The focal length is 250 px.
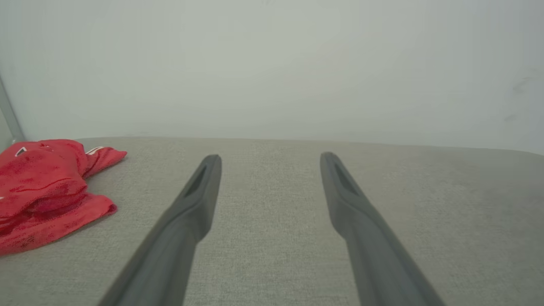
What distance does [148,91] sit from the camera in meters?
0.634

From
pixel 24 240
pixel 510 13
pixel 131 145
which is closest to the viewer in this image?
pixel 24 240

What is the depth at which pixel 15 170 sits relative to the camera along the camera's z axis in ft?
0.877

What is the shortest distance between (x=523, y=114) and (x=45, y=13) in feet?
4.238

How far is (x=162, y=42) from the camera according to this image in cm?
58.0

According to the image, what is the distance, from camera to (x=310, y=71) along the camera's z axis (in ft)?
2.038

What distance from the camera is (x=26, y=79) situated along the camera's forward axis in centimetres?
60.9

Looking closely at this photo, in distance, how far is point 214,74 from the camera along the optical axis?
0.617 m

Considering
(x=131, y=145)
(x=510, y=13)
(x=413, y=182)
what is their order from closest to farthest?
1. (x=413, y=182)
2. (x=131, y=145)
3. (x=510, y=13)

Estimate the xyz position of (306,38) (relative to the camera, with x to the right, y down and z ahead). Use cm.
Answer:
(8.1, -27.1, 58.3)

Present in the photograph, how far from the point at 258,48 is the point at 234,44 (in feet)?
0.187

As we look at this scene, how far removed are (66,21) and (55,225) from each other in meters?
0.532

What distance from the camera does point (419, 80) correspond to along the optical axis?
0.642 meters

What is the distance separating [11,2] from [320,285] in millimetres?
820

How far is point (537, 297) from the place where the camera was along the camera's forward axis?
0.220 meters

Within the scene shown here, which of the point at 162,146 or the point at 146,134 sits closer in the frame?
the point at 162,146

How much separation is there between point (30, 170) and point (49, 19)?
487 mm

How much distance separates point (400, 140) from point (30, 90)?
3.269 ft

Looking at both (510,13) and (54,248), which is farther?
(510,13)

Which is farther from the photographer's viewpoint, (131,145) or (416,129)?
(416,129)

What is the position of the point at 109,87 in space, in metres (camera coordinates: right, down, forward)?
(-0.400, -0.163, 0.625)

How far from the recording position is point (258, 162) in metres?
0.400

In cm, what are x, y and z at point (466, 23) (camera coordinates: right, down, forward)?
(48.3, -32.2, 57.7)
